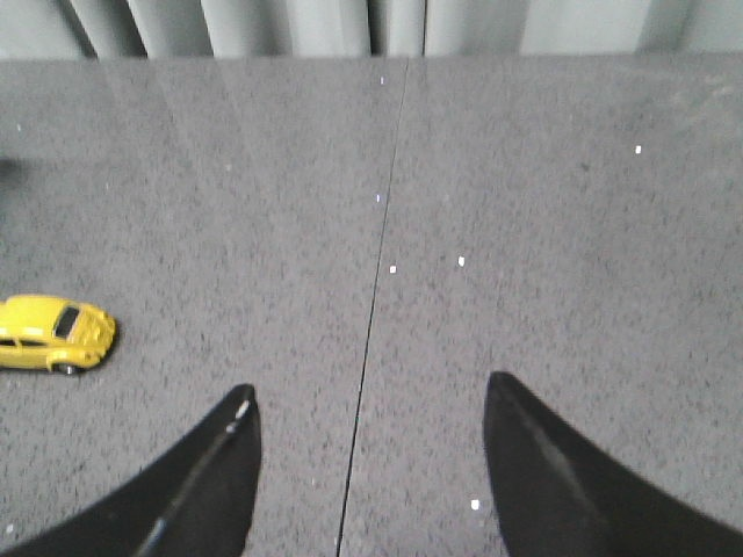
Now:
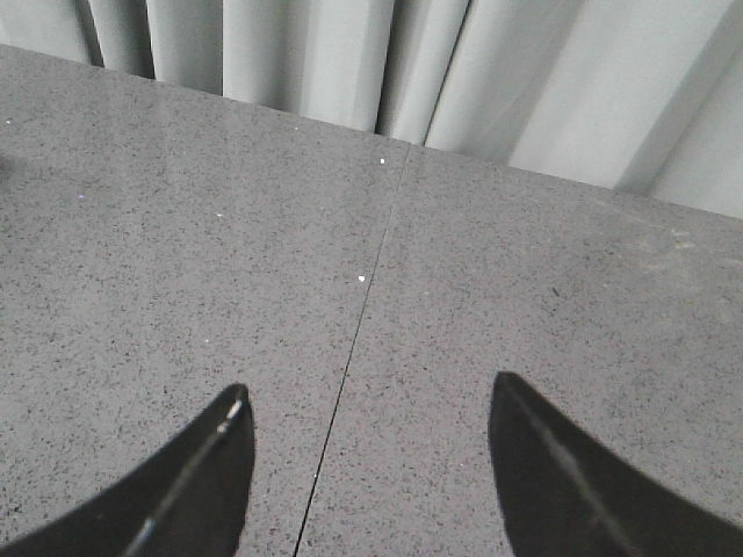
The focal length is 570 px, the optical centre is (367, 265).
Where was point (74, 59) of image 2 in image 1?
[69, 57]
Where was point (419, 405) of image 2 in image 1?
[454, 303]
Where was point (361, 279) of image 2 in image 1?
[377, 197]
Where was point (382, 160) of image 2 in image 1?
[382, 80]
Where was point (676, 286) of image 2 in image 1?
[718, 133]
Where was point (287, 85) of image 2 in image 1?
[273, 29]
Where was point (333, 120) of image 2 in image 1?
[326, 52]
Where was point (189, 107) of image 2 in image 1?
[183, 74]
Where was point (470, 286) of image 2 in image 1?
[492, 180]
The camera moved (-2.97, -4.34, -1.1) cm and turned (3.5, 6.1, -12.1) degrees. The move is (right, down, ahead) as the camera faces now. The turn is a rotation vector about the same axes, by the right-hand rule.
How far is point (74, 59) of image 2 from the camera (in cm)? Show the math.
Same point in image 1: (69, 57)
Lens distortion: small
Without the rotation = (69, 57) rotated by (-3.5, -6.1, 12.1) degrees = (46, 19)
Parallax in y = 19 - 59 = -40 px
Pixels from centre = 19 - 265 = -246 px
Depth = (focal length * move down - pixels from centre * move ahead) / parallax = (570 * (-4.34) - (-246) * (-1.1)) / (-40) = (-2473.8 - 270.6) / (-40) = -2744.4 / (-40) = 68.6 cm
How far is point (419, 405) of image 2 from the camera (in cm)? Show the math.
Same point in image 1: (454, 303)
Lens distortion: small
Without the rotation = (454, 303) rotated by (-3.5, -6.1, 12.1) degrees = (380, 348)
Parallax in y = 348 - 405 = -57 px
Pixels from centre = 348 - 265 = 83 px
Depth = (focal length * move down - pixels from centre * move ahead) / parallax = (570 * (-4.34) - 83 * (-1.1)) / (-57) = (-2473.8 - (-91.3)) / (-57) = -2382.5 / (-57) = 41.8 cm
